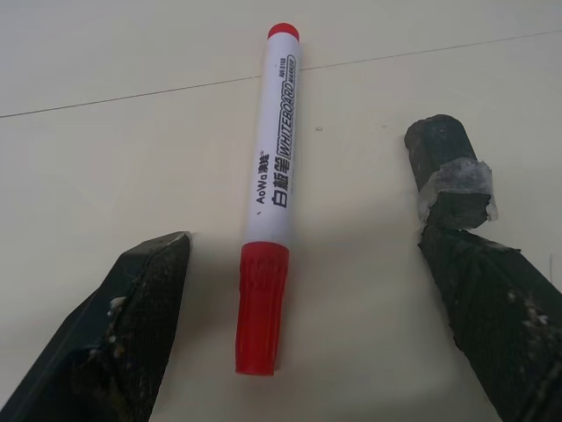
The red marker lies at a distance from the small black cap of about 5 centimeters.
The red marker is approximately 1 centimeter in width.
